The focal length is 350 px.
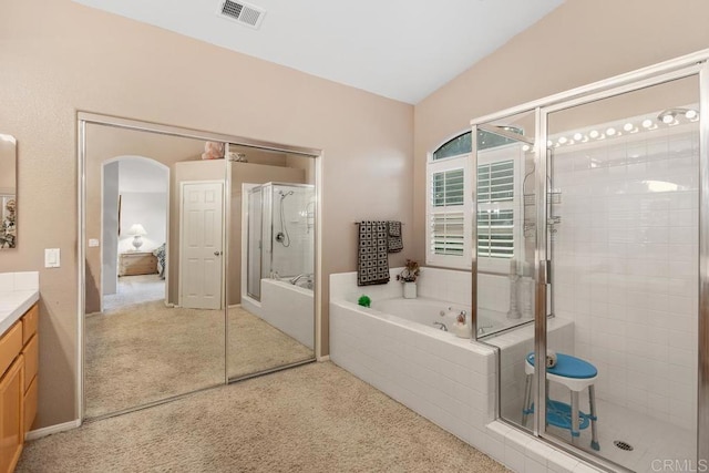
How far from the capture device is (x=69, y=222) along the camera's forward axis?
2.26m

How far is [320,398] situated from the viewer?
268cm

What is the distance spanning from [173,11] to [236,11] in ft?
1.37

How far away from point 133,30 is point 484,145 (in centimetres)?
257

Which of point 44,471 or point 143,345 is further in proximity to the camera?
point 143,345

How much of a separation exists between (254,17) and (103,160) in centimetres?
146

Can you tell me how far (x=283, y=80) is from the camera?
10.1 feet

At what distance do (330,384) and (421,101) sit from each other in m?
3.09

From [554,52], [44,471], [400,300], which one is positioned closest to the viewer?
[44,471]

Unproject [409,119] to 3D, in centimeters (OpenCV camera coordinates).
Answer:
(63, -134, 403)

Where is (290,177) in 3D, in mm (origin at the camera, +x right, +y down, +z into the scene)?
(-591, -545, 3268)

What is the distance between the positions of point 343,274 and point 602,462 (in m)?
2.36

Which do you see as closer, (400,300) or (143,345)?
(143,345)

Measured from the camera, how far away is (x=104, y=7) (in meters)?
2.32

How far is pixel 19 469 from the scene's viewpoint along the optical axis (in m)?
1.88

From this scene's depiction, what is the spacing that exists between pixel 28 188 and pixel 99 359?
121 cm

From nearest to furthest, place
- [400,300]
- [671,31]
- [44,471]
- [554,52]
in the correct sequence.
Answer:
[44,471] → [671,31] → [554,52] → [400,300]

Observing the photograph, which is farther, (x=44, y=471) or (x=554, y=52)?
(x=554, y=52)

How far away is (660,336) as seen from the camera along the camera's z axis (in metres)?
2.23

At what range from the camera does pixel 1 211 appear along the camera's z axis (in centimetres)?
207

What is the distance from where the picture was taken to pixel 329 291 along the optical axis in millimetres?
3445

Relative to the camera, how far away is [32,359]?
204cm

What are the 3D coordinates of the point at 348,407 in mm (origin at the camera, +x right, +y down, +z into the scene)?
(-44, 1234, 2545)
